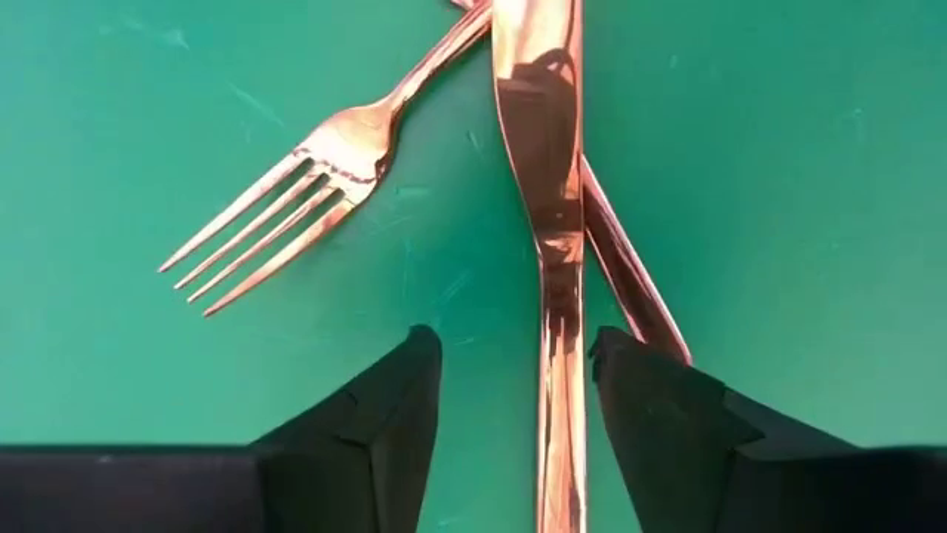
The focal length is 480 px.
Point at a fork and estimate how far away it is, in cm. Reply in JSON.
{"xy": [346, 147], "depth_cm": 11.4}
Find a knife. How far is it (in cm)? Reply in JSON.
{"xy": [537, 24], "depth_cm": 10.4}
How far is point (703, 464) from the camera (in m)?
0.066
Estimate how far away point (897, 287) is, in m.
0.119
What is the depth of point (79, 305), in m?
0.126
